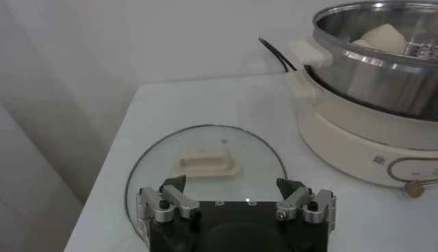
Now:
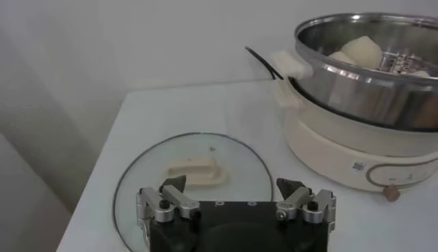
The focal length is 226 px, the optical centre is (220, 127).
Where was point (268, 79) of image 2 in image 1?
[281, 72]
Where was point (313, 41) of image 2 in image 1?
[332, 29]
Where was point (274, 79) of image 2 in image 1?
[287, 71]
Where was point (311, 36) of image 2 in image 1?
[329, 25]
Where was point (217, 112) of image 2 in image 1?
[230, 105]
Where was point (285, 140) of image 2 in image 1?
[300, 134]
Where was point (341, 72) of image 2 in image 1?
[364, 58]
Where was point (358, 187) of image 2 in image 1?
[378, 182]
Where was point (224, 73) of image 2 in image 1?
[236, 66]
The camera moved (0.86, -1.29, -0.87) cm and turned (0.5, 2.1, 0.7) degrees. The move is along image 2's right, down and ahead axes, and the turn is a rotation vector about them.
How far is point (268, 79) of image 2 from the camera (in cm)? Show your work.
Same point in image 1: (281, 72)
Lens distortion: small
Without the rotation = (281, 72) rotated by (-0.5, -2.1, -0.7) degrees = (271, 74)
Shift in y = 74 - 79 = -5 px, too small to triangulate
Depth: about 70.5 cm
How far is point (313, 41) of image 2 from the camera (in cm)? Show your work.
Same point in image 1: (332, 29)
Lens distortion: small
Without the rotation = (332, 29) rotated by (-0.5, -2.1, -0.7) degrees = (320, 32)
Shift in y = 32 - 41 = -9 px, too small to triangulate
Depth: about 43.9 cm
